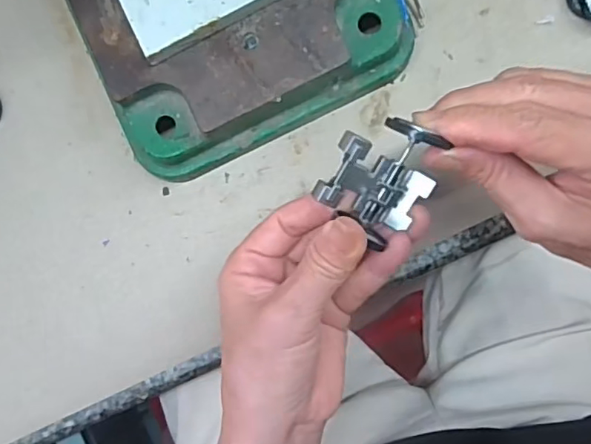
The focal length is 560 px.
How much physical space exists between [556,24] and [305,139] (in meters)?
0.147

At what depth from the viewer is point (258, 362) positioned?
0.240 meters

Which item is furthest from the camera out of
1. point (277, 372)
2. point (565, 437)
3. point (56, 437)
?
point (565, 437)

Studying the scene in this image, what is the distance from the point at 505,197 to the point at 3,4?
306mm

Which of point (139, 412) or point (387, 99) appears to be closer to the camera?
point (387, 99)

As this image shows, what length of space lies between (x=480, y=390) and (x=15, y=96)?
0.406 m

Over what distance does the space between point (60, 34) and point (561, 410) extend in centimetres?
44.1

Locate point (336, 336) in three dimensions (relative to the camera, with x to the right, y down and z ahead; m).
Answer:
(0.020, 0.057, 0.279)

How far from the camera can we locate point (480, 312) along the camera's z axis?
1.644 feet

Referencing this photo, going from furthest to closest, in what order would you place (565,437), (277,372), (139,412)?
(139,412), (565,437), (277,372)

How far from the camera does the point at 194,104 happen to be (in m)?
0.283

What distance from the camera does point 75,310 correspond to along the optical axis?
31.9cm

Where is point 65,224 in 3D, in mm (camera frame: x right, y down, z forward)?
(-136, 2, 323)

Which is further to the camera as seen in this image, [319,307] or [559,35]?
[559,35]

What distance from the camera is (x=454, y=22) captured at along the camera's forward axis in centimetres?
32.1

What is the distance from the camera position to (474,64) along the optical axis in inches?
12.50

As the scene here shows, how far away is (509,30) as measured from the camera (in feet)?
1.041

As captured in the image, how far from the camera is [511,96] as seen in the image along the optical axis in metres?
0.223

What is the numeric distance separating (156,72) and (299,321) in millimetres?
147

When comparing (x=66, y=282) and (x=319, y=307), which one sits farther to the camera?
(x=66, y=282)

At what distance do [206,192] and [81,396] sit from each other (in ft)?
0.465

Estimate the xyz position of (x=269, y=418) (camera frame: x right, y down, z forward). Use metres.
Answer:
(-0.012, 0.086, 0.241)

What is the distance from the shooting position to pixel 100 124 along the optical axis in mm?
326
